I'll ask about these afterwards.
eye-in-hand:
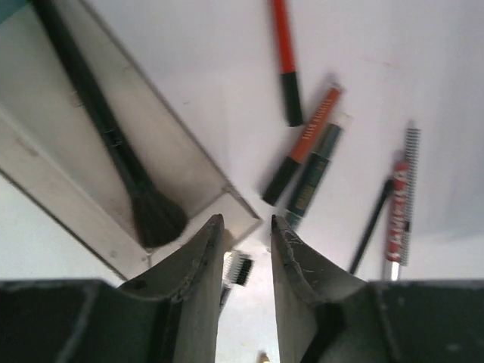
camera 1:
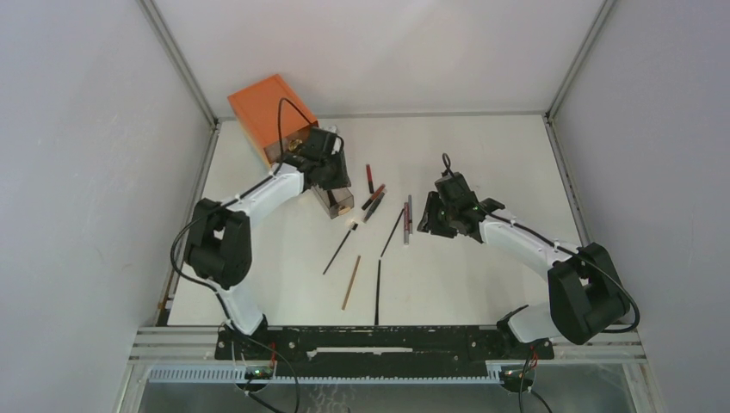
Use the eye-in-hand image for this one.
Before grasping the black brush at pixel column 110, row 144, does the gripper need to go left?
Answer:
yes
